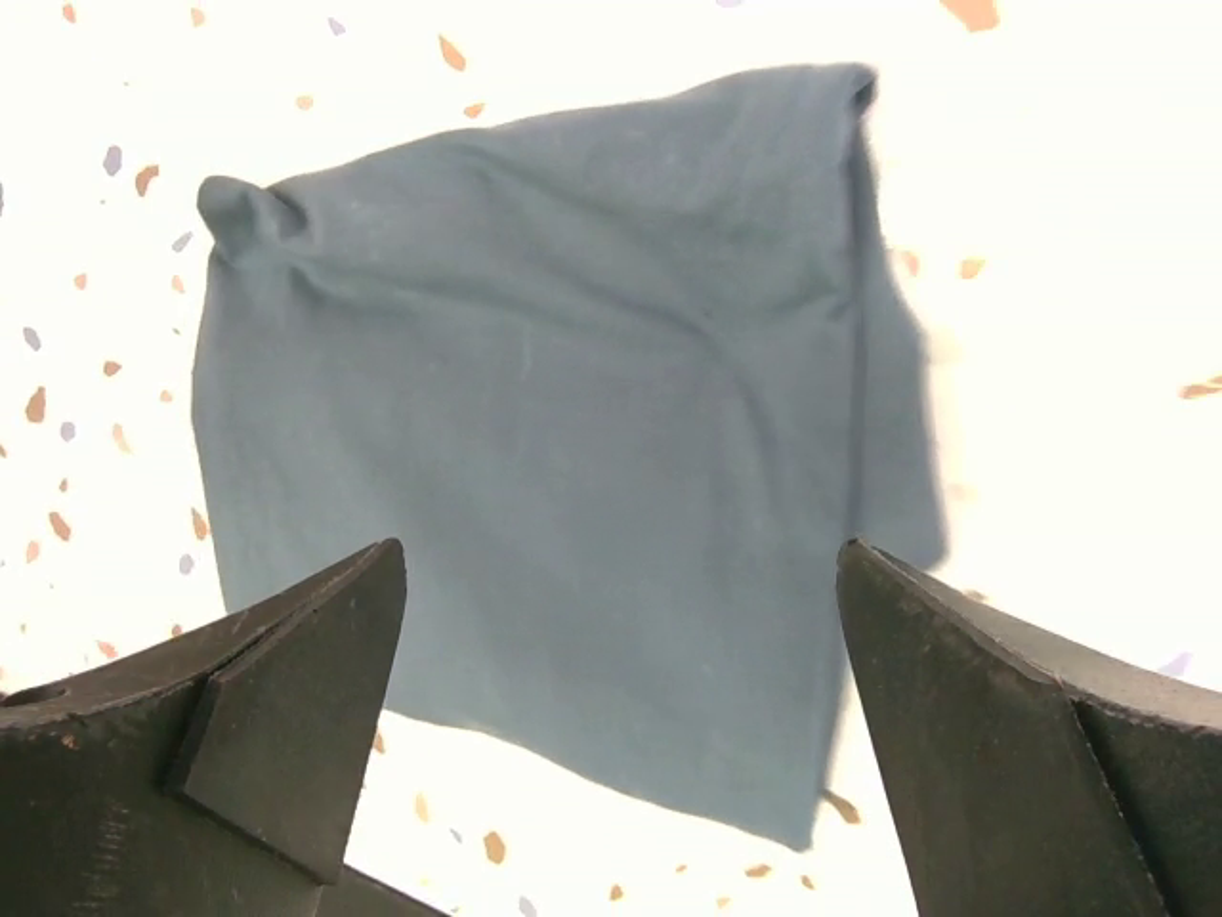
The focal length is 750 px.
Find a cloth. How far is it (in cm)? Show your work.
Position in the image: (592, 354)
Endpoints: (511, 125), (628, 793)
Size in the image = sqrt((628 - 511)**2 + (793 - 125)**2) = 678 px
Physical size ~ 25.4 cm
Distance from the camera = focal length * physical size / size in the image = 750 * 25.4 / 678 = 28.1 cm
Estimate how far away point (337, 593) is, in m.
0.114
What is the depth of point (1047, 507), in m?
0.235
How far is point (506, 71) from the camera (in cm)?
26.9
